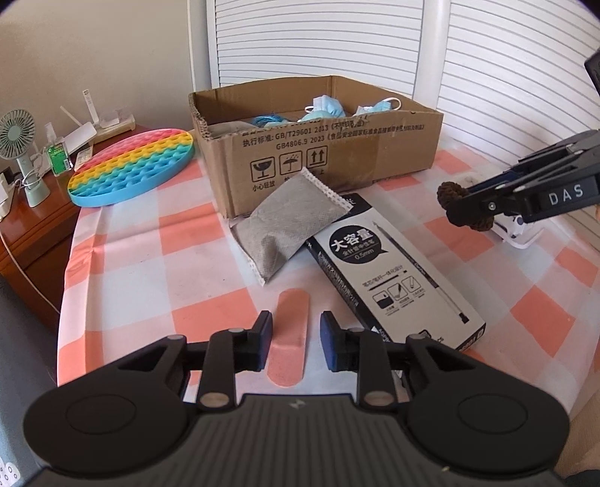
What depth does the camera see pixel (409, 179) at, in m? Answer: 0.299 m
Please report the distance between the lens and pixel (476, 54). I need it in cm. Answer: 32.3 cm
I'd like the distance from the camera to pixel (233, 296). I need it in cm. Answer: 18.5 cm
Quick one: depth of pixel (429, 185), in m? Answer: 0.294 m
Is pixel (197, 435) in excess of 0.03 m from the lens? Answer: yes
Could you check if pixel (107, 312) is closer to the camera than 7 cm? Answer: no
